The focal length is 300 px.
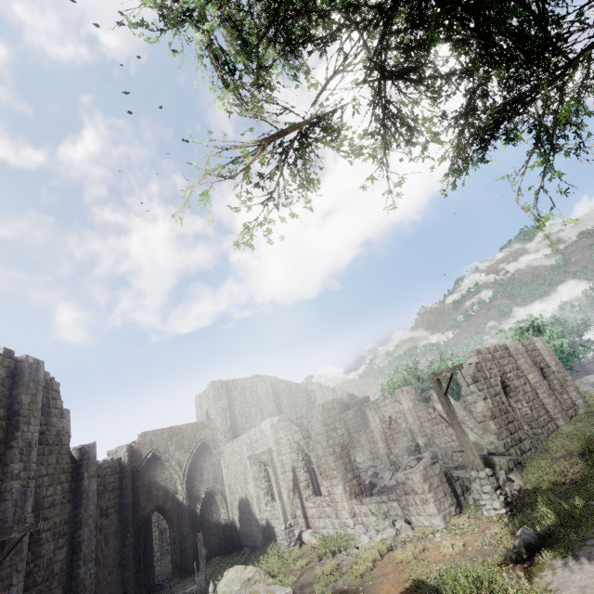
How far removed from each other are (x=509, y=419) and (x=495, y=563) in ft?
36.6

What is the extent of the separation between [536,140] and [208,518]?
29.5 meters

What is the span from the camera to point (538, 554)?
22.5 ft

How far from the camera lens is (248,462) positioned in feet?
72.0

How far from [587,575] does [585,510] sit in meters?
3.01

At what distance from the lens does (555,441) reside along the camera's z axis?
14.9m

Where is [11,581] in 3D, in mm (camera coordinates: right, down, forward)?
(-11043, 11007, 11492)

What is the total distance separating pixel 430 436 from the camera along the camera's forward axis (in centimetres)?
2577

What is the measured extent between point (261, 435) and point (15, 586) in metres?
12.8

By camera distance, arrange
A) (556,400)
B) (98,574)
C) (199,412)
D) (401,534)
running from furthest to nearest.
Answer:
(199,412), (556,400), (98,574), (401,534)

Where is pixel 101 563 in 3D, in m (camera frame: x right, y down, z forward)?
(-11.18, 15.27, 17.00)

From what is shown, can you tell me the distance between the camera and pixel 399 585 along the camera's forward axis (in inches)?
304

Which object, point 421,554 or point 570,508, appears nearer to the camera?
point 570,508

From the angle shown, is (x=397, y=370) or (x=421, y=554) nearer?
(x=421, y=554)

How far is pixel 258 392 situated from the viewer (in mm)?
31297

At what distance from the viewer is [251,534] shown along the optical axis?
2177 centimetres

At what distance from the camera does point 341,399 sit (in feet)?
117

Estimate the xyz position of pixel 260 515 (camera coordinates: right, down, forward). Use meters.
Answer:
(-2.53, 15.06, 20.47)

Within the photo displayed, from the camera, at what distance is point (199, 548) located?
1263 centimetres

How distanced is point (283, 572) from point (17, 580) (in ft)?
34.4

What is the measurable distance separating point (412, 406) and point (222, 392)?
17927 mm

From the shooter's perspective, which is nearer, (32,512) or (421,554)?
(421,554)

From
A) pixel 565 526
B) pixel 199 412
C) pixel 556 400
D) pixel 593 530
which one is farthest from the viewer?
pixel 199 412
